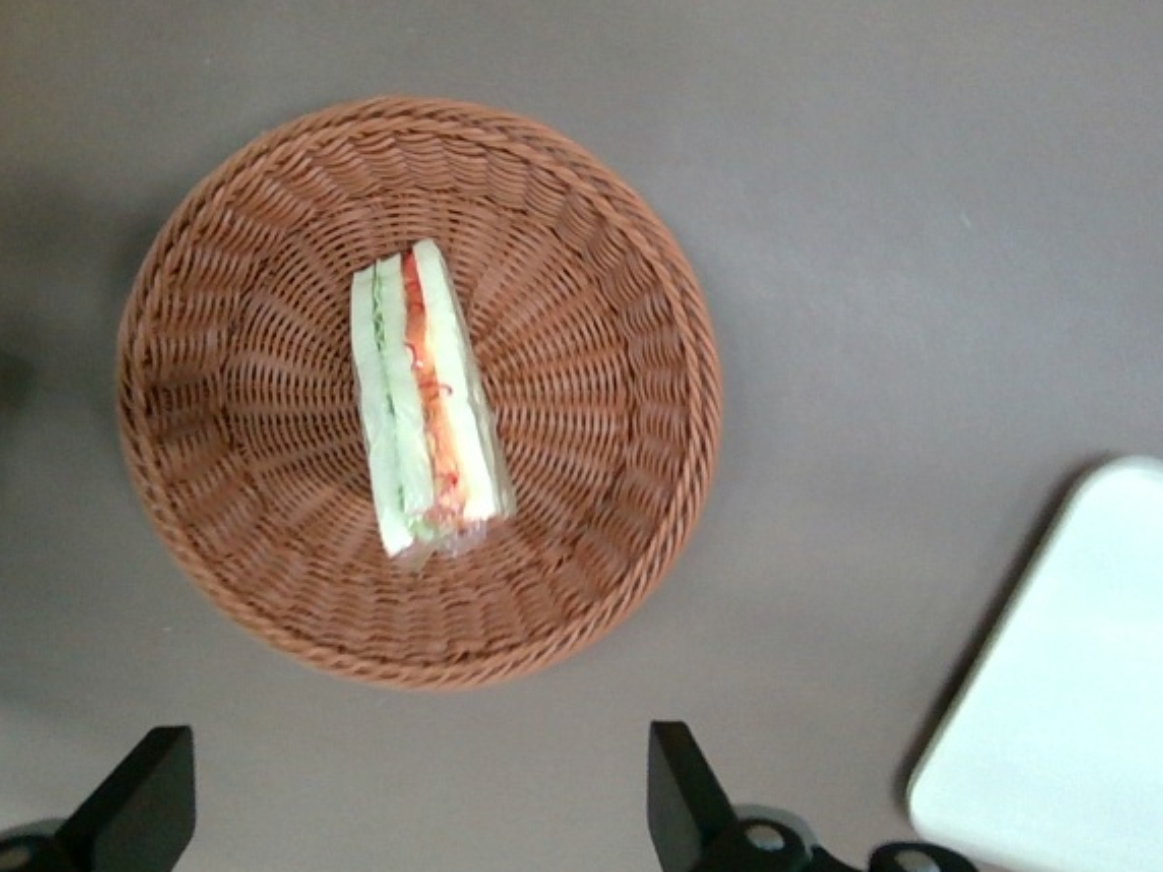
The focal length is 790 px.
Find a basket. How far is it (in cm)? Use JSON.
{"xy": [224, 293], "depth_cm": 40.0}
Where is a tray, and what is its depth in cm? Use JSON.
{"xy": [1076, 700], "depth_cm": 48.4}
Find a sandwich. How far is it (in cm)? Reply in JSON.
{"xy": [425, 407], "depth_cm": 33.7}
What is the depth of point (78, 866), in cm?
9.6
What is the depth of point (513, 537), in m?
0.443
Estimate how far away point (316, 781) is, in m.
0.495
